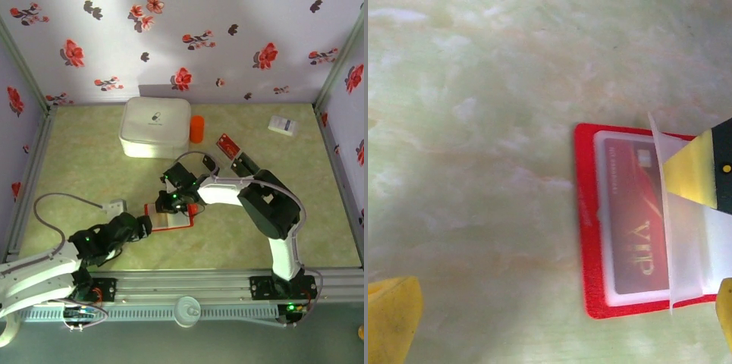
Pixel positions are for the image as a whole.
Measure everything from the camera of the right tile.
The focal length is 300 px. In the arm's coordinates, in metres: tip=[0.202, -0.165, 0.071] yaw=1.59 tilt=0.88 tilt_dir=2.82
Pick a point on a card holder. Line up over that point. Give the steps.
Card holder: pixel (589, 228)
Spot straight below the gripper: (524, 274)
Offset right in the image ≈ 0.034 m
Offset up in the image ≈ 0.024 m
Image right, in the arm's axes = (cos(yaw), sin(yaw)) = (cos(1.59), sin(1.59)) = (-0.019, 1.000)
Image up, in the arm's axes = (-sin(yaw), cos(yaw)) = (-1.000, -0.019)
Move = offset right × image right + offset up × image up = 0.034 × (-0.019, 1.000) + 0.024 × (-1.000, -0.019) = (-0.025, 0.034) m
Goal = tip + move = (0.202, -0.165) + (-0.025, 0.034) = (0.177, -0.131) m
Length of the move = √((-0.025)² + 0.034²) = 0.042 m
Lined up already (within 0.02 m)? 0.042 ≥ 0.02, so no
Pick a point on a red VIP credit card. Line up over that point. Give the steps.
Red VIP credit card: pixel (633, 228)
Spot straight below the gripper: (524, 274)
Offset right in the image ≈ 0.059 m
Offset up in the image ≈ 0.026 m
Image right, in the arm's axes = (cos(yaw), sin(yaw)) = (cos(1.59), sin(1.59)) = (-0.019, 1.000)
Image up, in the arm's axes = (-sin(yaw), cos(yaw)) = (-1.000, -0.019)
Move = offset right × image right + offset up × image up = 0.059 × (-0.019, 1.000) + 0.026 × (-1.000, -0.019) = (-0.027, 0.059) m
Goal = tip + move = (0.202, -0.165) + (-0.027, 0.059) = (0.175, -0.106) m
Length of the move = √((-0.027)² + 0.059²) = 0.065 m
Lined up already (within 0.02 m)? 0.065 ≥ 0.02, so no
